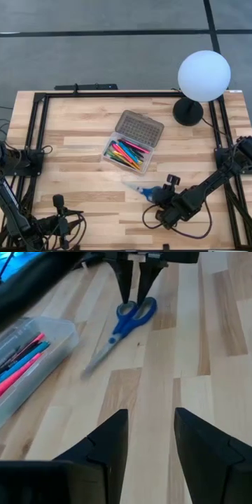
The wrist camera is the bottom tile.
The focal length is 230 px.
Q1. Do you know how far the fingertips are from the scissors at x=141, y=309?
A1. Distance is 12.5in.

